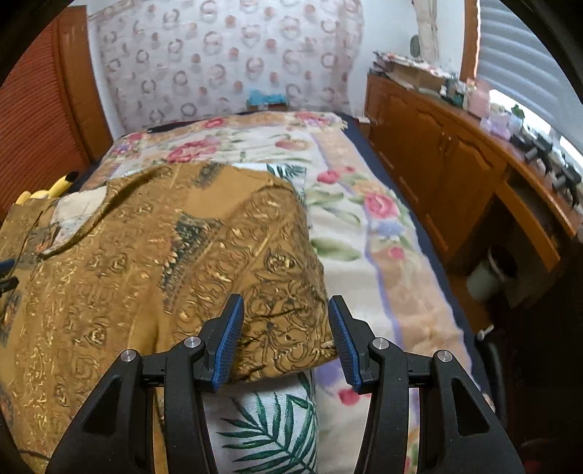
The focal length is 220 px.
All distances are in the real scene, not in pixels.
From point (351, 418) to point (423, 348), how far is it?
7.55 inches

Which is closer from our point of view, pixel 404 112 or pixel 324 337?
pixel 324 337

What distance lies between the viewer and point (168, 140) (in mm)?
1029

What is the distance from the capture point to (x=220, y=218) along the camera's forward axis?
19.3cm

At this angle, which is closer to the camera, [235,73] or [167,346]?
[167,346]

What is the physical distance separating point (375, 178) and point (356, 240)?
12.56 inches

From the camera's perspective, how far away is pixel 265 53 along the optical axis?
1.31 m

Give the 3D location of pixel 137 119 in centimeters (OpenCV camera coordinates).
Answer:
(-138.1, -114.8, 153.7)

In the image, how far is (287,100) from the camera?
5.174 feet

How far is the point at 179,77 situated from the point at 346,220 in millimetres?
1849

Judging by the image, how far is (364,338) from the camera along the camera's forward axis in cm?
7.9

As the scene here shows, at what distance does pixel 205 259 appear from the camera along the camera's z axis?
0.17 meters

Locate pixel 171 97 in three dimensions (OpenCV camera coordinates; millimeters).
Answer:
(-985, -1257, 1469)

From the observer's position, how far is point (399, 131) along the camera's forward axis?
1.25 metres

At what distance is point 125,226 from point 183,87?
1.91m

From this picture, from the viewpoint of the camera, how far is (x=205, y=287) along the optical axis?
14.8 centimetres

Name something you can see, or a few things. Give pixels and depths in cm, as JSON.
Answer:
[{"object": "bed", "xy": [383, 237], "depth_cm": 52.6}]

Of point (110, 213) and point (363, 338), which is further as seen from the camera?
point (110, 213)
